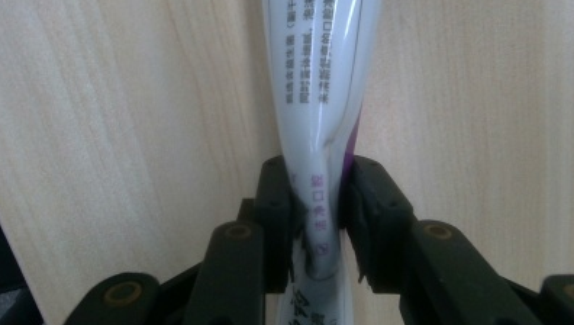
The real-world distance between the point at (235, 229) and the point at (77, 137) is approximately 7 centimeters.
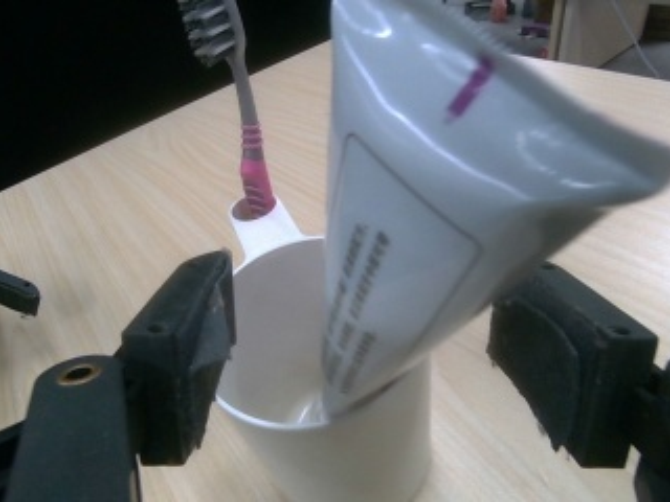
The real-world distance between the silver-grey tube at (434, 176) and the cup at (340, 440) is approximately 9 centimeters.
